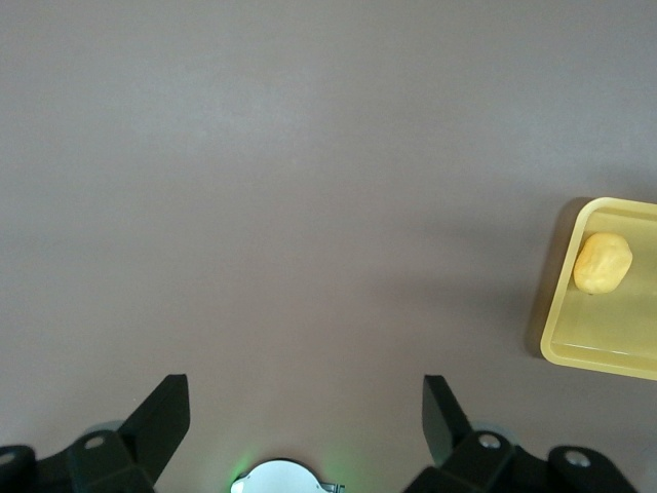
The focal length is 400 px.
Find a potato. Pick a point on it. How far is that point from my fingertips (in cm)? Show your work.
Where the fingertips would meet: at (306, 401), depth ~ 16.4 cm
Potato: at (603, 262), depth ~ 56.3 cm
Forward = object depth - fingertip depth = 56.3 - 16.4 = 39.9 cm
Right of the fingertips ~ 39.8 cm
Down from the fingertips ~ -4.6 cm
Straight-line distance = sqrt(forward**2 + right**2 + down**2) = sqrt(39.9**2 + 39.8**2 + (-4.6)**2) = 56.5 cm
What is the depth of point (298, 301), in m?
0.649
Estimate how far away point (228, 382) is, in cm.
69.1
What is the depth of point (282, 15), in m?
0.556
